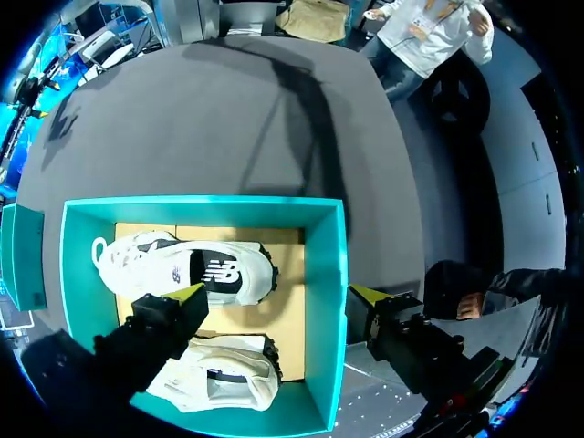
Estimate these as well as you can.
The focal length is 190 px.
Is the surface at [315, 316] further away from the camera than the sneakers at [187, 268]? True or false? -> true
